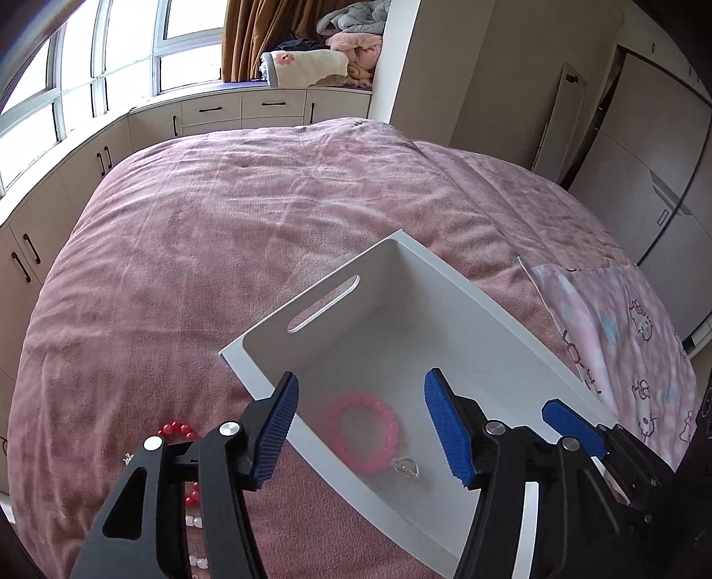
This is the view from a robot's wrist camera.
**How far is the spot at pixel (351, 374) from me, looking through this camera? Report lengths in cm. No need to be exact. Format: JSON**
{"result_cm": 27}

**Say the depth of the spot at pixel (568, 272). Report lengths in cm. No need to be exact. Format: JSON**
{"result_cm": 45}

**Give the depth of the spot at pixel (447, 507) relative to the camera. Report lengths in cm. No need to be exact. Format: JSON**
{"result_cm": 20}

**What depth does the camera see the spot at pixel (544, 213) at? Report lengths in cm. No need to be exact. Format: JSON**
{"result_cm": 64}

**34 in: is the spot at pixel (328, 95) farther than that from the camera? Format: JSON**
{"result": true}

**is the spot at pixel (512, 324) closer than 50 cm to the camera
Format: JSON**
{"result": true}

